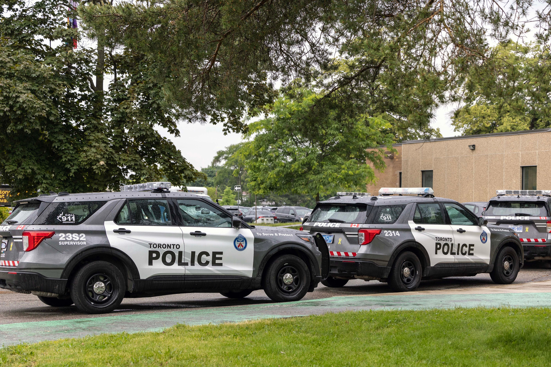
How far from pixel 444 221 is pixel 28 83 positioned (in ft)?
39.3

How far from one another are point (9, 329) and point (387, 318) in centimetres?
433

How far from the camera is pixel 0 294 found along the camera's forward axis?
37.9 feet

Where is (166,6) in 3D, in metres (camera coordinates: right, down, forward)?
(-1.91, -3.11, 10.82)

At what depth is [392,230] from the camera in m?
10.9

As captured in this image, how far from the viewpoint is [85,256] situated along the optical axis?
8.23m

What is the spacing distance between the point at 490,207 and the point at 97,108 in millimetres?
12435

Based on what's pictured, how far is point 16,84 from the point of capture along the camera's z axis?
1695 cm

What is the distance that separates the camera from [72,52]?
63.3 feet

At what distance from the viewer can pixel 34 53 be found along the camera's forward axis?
20078 millimetres

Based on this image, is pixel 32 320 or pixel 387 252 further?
pixel 387 252

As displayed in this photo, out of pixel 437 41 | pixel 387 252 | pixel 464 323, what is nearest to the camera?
pixel 464 323

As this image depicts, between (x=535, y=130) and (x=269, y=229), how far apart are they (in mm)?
25041

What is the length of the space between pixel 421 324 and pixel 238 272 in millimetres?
3244

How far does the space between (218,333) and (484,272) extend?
7.74 m

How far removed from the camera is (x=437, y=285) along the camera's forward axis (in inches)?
503

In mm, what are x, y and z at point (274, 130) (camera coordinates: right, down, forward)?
(-55, -2781, 32219)

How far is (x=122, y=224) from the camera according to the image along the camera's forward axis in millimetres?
8633

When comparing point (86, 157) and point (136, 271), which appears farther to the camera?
point (86, 157)

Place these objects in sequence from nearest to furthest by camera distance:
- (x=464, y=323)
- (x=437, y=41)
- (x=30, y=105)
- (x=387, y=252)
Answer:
1. (x=464, y=323)
2. (x=437, y=41)
3. (x=387, y=252)
4. (x=30, y=105)

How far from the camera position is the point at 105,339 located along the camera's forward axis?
19.7ft

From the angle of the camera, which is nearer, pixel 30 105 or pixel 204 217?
pixel 204 217

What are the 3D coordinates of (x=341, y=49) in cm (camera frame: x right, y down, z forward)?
(110, -221, 1017)
